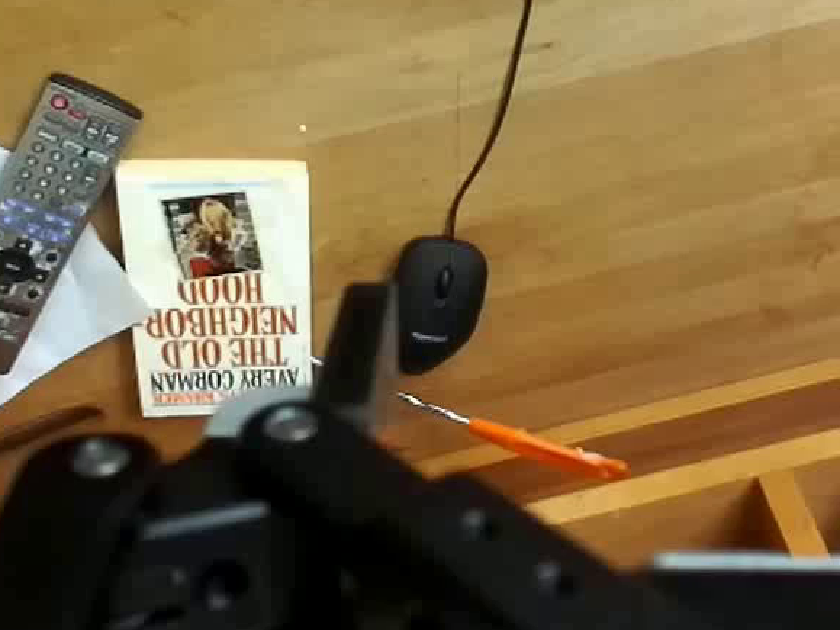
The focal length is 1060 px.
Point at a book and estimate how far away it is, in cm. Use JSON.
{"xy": [213, 214], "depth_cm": 60.5}
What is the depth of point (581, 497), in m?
0.582
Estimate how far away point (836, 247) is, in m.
0.701
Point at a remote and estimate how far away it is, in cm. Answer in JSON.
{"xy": [58, 170], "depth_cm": 57.8}
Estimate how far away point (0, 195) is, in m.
0.581
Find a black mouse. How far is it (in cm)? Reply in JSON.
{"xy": [440, 279], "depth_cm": 65.0}
